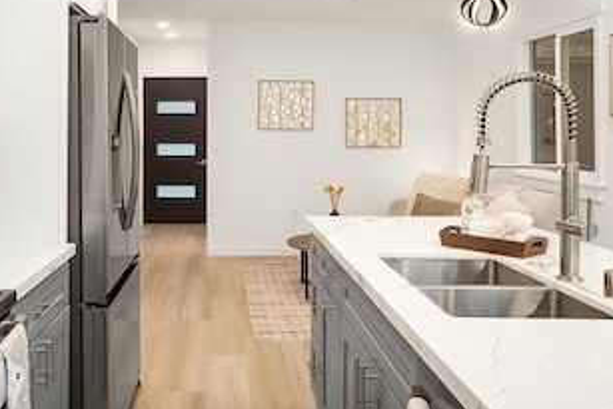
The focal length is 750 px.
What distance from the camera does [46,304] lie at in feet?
7.42

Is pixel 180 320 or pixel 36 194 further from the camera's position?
pixel 180 320

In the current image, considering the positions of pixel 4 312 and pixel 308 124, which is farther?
pixel 308 124

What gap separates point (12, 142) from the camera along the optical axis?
2.62 metres

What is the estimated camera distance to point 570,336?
1.50 meters

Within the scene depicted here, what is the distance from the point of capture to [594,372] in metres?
1.28

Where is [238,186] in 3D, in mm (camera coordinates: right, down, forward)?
(-735, -191, 7921)

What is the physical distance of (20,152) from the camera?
2.62 meters

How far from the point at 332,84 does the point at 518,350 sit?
6.82 m

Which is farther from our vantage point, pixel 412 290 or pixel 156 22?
pixel 156 22

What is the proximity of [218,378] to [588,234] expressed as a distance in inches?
92.9

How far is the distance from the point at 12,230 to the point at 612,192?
406 cm

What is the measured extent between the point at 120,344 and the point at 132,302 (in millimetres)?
288

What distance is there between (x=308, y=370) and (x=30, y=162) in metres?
2.09

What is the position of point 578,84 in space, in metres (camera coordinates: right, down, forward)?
(1.98, -0.89, 5.87)

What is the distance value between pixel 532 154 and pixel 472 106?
1012 mm

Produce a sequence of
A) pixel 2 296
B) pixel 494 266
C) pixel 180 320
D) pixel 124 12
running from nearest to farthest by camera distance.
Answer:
pixel 2 296 → pixel 494 266 → pixel 180 320 → pixel 124 12

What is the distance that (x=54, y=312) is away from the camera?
93.4 inches

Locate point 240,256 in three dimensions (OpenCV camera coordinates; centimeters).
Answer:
(-71, 55, 791)

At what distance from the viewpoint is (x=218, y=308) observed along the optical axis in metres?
5.56

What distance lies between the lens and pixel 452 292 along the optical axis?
2.08m

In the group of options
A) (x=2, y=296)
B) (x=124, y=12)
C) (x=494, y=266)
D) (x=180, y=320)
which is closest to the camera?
(x=2, y=296)

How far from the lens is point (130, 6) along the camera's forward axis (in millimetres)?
6698
